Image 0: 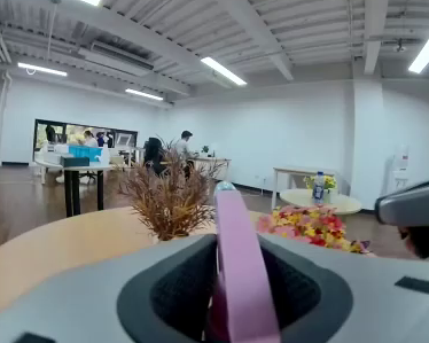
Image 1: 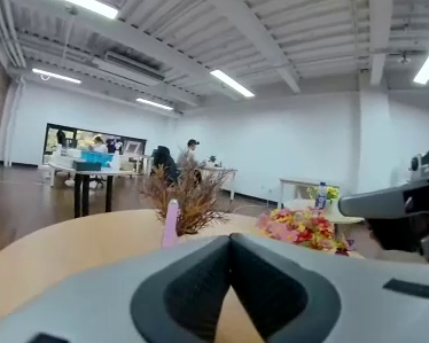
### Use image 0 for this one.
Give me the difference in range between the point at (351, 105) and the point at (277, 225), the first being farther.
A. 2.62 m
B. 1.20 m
A. 2.62 m

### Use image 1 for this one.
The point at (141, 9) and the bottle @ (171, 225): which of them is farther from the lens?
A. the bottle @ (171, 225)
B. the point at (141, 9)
B. the point at (141, 9)

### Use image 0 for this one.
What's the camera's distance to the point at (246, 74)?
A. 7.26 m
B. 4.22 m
B. 4.22 m

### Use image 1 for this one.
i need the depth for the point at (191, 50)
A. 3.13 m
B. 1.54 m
A. 3.13 m

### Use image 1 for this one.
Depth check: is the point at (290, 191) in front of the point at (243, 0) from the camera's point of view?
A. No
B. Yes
A. No

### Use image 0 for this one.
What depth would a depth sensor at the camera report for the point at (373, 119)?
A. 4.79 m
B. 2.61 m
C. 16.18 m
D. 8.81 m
B. 2.61 m

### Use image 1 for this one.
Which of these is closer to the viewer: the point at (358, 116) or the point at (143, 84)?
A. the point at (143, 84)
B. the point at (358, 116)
B. the point at (358, 116)

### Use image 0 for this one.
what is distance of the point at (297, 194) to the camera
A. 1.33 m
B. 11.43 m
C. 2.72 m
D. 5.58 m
A. 1.33 m

